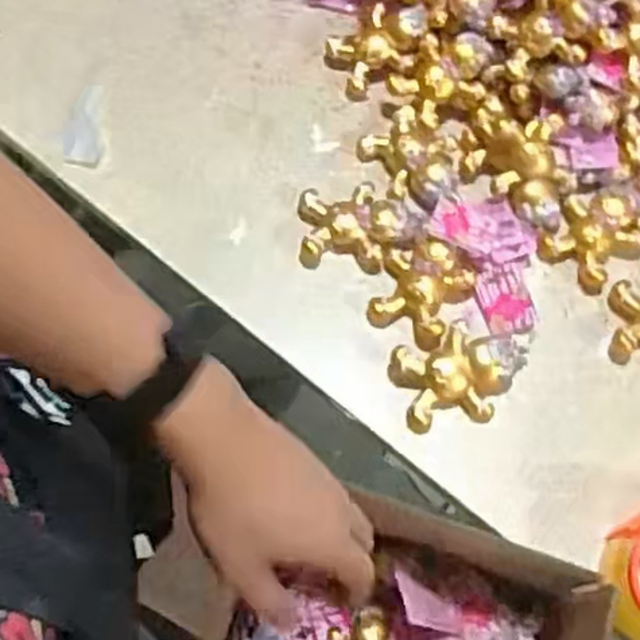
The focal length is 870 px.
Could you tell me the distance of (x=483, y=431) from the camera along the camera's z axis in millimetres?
785

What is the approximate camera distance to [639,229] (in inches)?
32.63

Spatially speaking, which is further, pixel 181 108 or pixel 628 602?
pixel 181 108

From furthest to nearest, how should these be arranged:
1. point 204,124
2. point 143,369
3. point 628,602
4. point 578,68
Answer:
1. point 204,124
2. point 578,68
3. point 628,602
4. point 143,369

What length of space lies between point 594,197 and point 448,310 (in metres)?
0.193

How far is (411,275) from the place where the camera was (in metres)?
0.811

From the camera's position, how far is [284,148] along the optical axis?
2.850ft

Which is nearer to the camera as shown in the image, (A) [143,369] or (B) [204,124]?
(A) [143,369]

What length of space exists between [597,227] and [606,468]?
22.5cm

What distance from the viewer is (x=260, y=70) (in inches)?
35.67

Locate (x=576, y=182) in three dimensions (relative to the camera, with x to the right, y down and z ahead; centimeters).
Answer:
(25.2, -13.6, 84.1)

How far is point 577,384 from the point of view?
0.792 m

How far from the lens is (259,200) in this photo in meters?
0.847

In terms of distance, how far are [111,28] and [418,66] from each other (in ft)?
1.112

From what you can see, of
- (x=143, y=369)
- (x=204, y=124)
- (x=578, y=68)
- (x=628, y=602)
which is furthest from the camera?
(x=204, y=124)

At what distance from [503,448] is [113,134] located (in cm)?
48.5

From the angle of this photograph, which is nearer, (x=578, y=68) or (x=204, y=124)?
(x=578, y=68)

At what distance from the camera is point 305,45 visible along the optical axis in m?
0.913

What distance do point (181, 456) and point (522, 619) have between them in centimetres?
40.7

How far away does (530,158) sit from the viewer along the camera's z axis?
2.692 ft

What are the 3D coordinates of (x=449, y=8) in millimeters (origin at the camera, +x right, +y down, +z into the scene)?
(131, -316, 853)

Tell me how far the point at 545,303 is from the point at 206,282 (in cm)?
31.9

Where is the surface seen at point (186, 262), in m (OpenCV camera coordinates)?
(-0.127, -0.057, 0.836)
